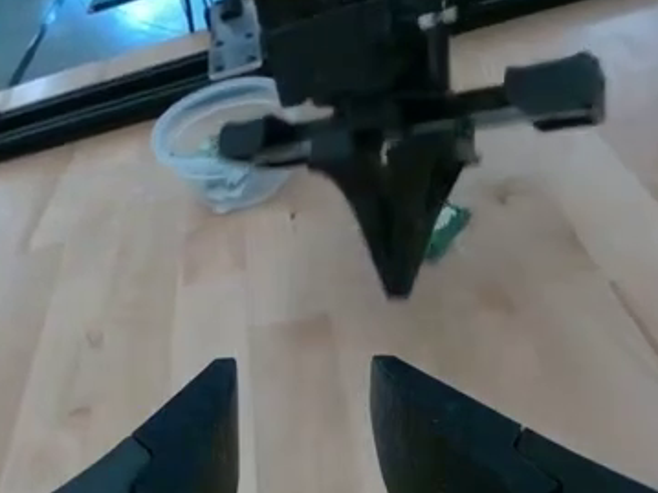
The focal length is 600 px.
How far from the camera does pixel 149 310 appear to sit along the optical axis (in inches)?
14.20

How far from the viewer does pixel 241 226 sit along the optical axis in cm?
40.3

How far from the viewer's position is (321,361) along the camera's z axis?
31.1 centimetres

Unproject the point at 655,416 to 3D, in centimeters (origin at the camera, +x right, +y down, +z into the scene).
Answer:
(13.3, 7.1, 26.2)

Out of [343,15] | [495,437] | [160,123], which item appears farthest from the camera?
[160,123]

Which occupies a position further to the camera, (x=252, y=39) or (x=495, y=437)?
(x=252, y=39)

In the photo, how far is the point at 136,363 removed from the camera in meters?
0.33

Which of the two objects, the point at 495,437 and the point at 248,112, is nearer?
the point at 495,437

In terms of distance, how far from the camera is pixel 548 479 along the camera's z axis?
65 mm

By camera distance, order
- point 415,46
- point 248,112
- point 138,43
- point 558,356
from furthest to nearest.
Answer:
point 138,43 → point 248,112 → point 558,356 → point 415,46

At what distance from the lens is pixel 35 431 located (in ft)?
1.01

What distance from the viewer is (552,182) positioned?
0.38 meters

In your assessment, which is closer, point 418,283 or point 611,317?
point 611,317

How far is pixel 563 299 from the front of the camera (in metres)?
0.31

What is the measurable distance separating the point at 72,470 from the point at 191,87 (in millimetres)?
358

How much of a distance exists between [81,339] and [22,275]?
0.10 m

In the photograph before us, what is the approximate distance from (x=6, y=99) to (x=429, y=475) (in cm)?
70.0

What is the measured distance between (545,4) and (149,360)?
1.424 ft

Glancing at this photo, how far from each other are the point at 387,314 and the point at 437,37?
14.0 cm

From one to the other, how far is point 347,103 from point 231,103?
214 millimetres

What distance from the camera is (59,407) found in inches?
12.47

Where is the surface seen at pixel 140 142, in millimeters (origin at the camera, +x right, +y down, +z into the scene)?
(-169, -93, 516)

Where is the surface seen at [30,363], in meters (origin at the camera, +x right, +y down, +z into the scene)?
(-0.186, 0.073, 0.346)
